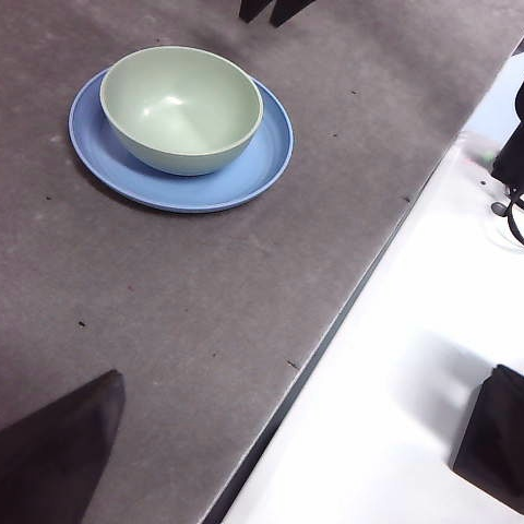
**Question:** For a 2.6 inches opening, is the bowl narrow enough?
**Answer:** no

